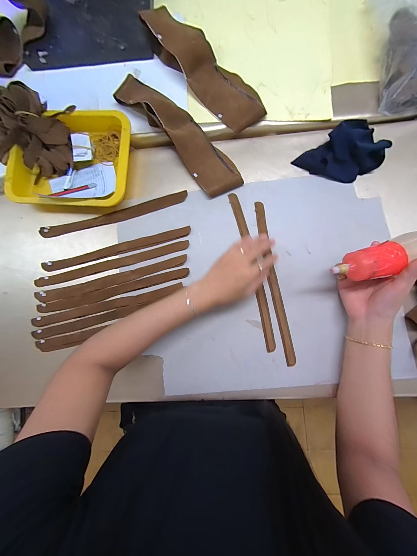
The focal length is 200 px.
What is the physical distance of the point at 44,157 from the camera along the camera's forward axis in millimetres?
423

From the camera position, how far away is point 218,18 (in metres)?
0.467

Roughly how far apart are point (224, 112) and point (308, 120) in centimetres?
17.8

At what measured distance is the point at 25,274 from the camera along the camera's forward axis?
0.435 m

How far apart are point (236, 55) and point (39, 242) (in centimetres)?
59.4

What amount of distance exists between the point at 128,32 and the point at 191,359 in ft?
2.346

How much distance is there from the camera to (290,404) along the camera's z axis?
100.7 cm

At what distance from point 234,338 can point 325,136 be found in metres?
0.441

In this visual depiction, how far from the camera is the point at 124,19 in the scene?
455 mm

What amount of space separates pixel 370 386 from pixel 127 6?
899mm

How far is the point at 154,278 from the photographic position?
41.8 cm

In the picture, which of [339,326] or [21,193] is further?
[21,193]

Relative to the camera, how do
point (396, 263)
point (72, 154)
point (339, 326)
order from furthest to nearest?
point (72, 154) > point (339, 326) > point (396, 263)

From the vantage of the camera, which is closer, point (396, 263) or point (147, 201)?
point (396, 263)

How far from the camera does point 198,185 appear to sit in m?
0.429

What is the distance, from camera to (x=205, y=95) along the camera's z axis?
443mm

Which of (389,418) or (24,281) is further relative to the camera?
(24,281)

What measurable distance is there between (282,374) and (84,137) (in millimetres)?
610

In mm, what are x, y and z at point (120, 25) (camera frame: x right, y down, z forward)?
(-195, -561, 453)

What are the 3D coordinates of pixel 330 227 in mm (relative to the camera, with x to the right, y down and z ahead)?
(242, -99, 404)

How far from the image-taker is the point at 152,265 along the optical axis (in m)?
0.420

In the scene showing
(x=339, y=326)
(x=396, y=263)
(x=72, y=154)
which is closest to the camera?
(x=396, y=263)

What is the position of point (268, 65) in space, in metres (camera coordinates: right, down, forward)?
(0.131, -0.464, 0.446)
